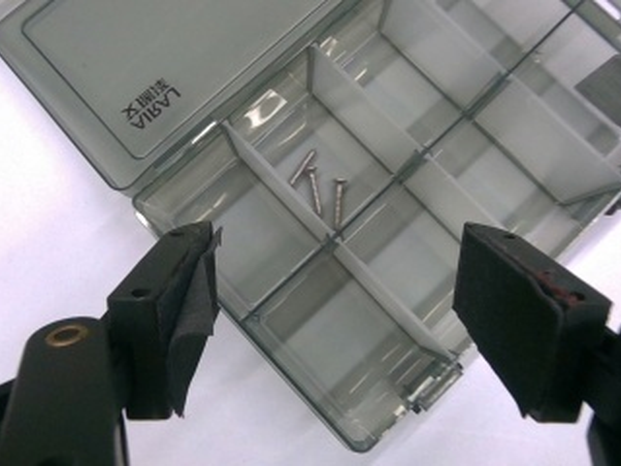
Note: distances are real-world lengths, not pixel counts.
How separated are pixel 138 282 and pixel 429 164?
12.6 centimetres

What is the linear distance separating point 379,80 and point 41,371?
0.195 meters

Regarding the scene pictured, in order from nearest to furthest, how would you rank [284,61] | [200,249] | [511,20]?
[200,249], [284,61], [511,20]

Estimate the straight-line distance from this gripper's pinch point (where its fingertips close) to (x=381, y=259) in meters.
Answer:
0.092

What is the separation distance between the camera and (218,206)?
20.2cm

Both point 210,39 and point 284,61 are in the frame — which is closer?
point 284,61

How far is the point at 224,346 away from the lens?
0.194m

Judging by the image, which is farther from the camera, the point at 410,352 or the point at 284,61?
the point at 410,352

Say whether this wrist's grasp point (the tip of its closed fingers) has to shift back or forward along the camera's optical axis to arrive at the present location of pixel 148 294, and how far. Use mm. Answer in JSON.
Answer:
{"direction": "back", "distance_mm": 39}

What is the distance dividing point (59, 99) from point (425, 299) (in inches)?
7.85

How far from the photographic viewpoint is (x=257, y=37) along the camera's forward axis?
210mm

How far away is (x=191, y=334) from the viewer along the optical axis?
0.085 metres

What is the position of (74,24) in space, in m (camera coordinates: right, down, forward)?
(-0.121, -0.107, 0.210)

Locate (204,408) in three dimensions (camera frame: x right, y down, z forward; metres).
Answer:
(-0.048, 0.080, 0.189)

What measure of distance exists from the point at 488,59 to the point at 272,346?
0.504 ft

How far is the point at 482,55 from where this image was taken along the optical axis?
17.3 centimetres

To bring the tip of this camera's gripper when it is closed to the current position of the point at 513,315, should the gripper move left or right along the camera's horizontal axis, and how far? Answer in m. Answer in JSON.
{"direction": "right", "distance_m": 0.026}

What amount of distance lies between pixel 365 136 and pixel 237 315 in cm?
10.1

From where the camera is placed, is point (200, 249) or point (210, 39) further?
point (210, 39)

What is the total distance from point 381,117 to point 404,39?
0.195 ft

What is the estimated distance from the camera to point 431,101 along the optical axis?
0.211 meters

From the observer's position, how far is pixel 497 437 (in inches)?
7.55

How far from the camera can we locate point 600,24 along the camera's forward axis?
17.9cm

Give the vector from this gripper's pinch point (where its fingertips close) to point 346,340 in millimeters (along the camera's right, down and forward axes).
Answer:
(10, 43, 82)

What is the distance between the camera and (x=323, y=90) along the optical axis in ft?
0.645

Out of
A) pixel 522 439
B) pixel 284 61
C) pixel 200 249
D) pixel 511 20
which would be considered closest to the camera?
pixel 200 249

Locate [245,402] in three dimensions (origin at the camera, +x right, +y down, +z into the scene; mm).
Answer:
(-30, 78, 191)
